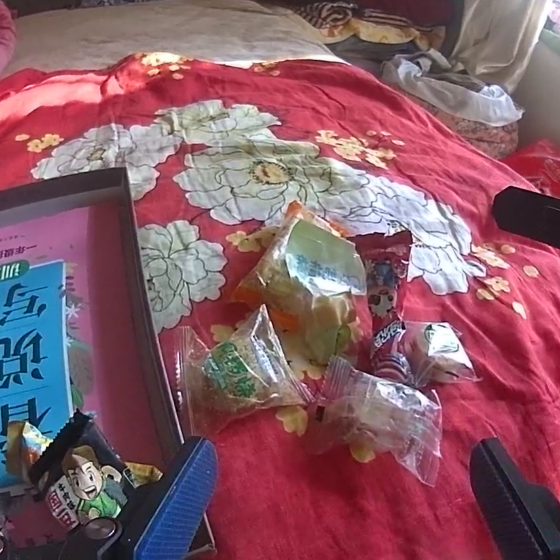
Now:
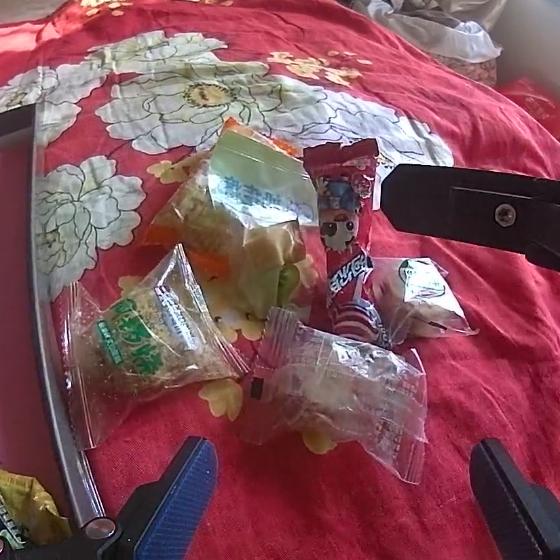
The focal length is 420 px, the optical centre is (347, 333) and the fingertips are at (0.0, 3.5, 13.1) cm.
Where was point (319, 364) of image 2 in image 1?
[368, 397]
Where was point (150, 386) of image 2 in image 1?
[244, 407]
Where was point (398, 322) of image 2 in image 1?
[423, 370]
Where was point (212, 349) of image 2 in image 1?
[288, 383]
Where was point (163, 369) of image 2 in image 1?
[254, 395]
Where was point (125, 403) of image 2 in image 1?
[225, 418]
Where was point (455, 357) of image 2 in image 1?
[464, 398]
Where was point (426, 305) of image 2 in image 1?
[444, 358]
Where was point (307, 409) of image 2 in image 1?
[358, 427]
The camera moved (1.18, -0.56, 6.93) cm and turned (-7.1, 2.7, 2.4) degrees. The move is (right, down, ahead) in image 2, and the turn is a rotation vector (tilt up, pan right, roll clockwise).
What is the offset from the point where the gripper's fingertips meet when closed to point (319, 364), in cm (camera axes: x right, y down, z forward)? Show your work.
Match in image 1: (368, 397)
Lens distortion: small
Without the rotation = (368, 397) rotated by (7.1, -2.7, -2.4) degrees = (350, 344)
Parallax in x = 350 - 319 = 31 px
Pixels from centre = 350 - 347 = 3 px
Depth = (focal length * move right - pixels from centre * move ahead) / parallax = (420 * 1.18 - 3 * 6.93) / 31 = (495.6 - 20.79) / 31 = 474.81 / 31 = 15.3 cm
Right of the camera = (x - centre x) * depth / focal length = (319 - 347) * 15.3 / 420 = -1.0 cm
Down from the camera = (y - centre y) * depth / focal length = (364 - 333) * 15.3 / 420 = 1.1 cm
From the fingertips = (right, down, depth) - fingertips = (-1.0, 1.1, 15.3) - (0.0, 3.5, 13.1) = (-1.0, -2.4, 2.2) cm
Between the fingers? no
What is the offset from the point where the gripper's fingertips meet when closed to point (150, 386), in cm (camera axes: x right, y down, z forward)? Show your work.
Match in image 1: (244, 407)
Lens distortion: too large to triangulate
Depth by eye ~ 14.6 cm
Right of the camera ~ -7.5 cm
Down from the camera ~ 2.0 cm
From the fingertips = (right, down, depth) - fingertips = (-7.5, 2.0, 14.6) - (0.0, 3.5, 13.1) = (-7.5, -1.5, 1.5) cm
Between the fingers? no
